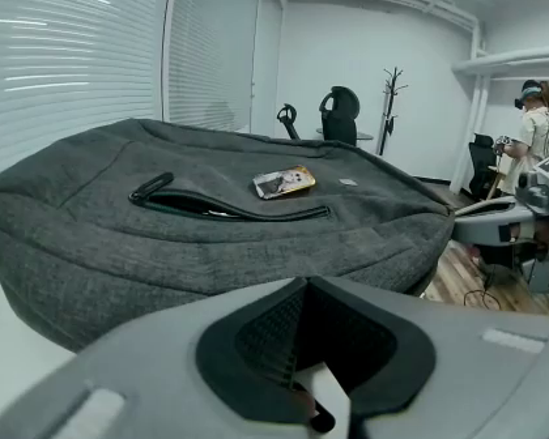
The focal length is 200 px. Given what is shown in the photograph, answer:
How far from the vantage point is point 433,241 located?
4.99 inches

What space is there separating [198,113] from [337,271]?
3.328 ft

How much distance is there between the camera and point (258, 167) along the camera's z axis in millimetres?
264

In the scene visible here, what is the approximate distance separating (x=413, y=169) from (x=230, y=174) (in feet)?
11.192

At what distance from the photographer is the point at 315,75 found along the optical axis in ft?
7.227

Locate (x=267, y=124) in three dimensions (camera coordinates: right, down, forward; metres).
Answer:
(-0.107, -1.103, 2.153)

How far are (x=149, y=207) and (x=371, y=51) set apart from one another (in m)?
3.183

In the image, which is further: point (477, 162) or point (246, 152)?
point (477, 162)

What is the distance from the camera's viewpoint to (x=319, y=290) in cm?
9.7

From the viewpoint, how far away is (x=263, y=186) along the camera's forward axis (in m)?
0.224

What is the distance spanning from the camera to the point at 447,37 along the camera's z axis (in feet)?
4.775

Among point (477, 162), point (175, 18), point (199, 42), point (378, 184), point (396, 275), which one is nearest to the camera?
point (396, 275)

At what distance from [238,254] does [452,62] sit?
151.92 inches

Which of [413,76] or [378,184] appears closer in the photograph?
[378,184]

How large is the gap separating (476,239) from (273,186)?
0.238 m

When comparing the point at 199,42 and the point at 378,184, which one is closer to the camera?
the point at 378,184

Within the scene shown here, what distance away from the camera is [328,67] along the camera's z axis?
6.951 ft

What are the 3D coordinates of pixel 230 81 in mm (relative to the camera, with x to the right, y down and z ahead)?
(-314, -879, 1095)

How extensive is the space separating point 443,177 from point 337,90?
3126mm

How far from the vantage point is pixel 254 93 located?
1541mm

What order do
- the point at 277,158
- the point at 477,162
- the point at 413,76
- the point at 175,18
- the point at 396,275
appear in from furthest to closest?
1. the point at 413,76
2. the point at 477,162
3. the point at 175,18
4. the point at 277,158
5. the point at 396,275

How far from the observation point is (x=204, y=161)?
0.820 ft

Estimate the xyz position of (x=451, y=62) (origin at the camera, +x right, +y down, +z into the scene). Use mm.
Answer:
(2629, -2299, 1648)
